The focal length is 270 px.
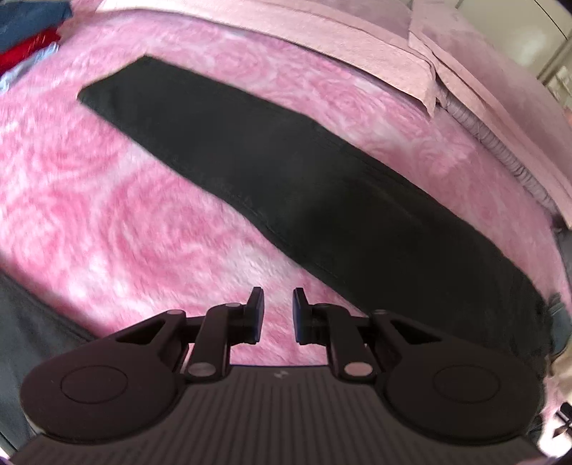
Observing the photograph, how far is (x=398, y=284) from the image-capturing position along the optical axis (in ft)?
0.83

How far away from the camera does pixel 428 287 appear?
263 mm

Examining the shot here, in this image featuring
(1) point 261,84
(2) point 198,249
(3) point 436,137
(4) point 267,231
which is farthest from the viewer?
(3) point 436,137

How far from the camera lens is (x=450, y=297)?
26.7cm

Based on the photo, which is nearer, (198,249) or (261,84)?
(198,249)

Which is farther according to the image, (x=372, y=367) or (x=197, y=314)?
(x=197, y=314)

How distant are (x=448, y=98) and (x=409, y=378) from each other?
24.40 inches

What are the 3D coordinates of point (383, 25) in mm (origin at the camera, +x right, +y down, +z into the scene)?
(184, -363, 350)

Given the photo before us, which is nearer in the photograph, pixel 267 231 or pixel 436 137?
pixel 267 231

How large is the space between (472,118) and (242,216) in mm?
581

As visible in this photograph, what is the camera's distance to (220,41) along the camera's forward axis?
37.4cm

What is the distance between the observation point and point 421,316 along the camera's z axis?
243mm

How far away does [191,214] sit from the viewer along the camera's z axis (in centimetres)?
22.0

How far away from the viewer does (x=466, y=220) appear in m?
0.34

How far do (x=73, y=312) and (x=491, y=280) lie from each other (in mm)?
499

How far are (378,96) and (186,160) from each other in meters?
0.36

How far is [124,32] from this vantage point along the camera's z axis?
0.34 m

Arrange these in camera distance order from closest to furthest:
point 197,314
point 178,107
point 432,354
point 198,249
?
point 432,354
point 197,314
point 198,249
point 178,107

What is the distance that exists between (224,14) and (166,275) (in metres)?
0.47

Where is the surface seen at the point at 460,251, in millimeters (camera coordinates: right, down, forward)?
(249, 31, 309)

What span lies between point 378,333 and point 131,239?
19.1cm

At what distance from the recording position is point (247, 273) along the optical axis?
211 millimetres

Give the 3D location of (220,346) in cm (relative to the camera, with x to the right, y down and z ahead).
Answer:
(-1.8, 3.4, 7.1)
